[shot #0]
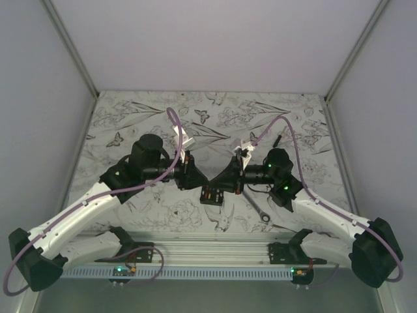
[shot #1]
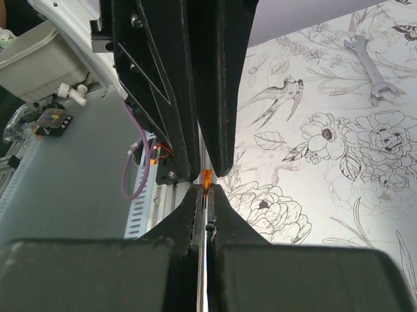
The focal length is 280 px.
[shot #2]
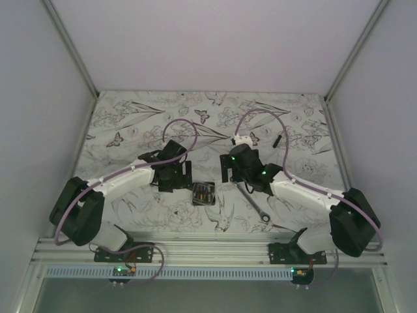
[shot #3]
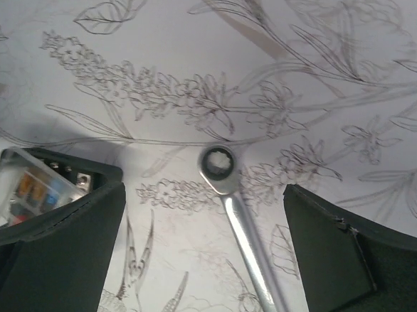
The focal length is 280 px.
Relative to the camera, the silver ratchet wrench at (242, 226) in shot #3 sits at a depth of 22.9 cm.
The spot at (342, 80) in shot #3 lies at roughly 22.1 cm from the camera.
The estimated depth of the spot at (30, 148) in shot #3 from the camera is 24.3 cm.
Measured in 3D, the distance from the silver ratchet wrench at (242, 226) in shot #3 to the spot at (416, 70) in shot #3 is 18.4 cm.
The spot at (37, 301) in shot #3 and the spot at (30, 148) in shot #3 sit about 20.6 cm from each other.
